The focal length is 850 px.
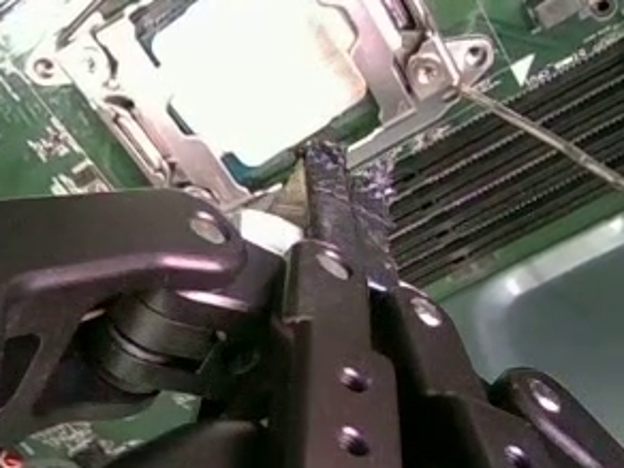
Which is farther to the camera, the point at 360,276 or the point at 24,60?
the point at 24,60

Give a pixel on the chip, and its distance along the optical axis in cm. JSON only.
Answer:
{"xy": [257, 56], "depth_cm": 20.7}

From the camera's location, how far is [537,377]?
0.406ft

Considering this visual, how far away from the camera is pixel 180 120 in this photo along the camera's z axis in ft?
0.711

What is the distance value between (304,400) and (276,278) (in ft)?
0.118

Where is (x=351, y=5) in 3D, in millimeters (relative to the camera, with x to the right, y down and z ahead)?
(9, -54, 203)

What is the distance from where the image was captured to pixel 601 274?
235mm

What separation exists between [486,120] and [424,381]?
0.132 meters

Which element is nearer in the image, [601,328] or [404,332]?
[404,332]

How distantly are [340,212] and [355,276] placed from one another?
0.027 m

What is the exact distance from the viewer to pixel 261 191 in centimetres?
22.9

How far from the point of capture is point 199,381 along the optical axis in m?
0.110

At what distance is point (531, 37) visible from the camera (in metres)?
0.217

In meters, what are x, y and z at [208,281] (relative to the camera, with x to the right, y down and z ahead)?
(-0.013, 0.006, 0.109)

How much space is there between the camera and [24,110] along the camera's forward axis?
220mm

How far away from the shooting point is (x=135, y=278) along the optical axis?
9.9cm

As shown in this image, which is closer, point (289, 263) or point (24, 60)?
point (289, 263)

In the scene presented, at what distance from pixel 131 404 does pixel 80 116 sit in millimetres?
133
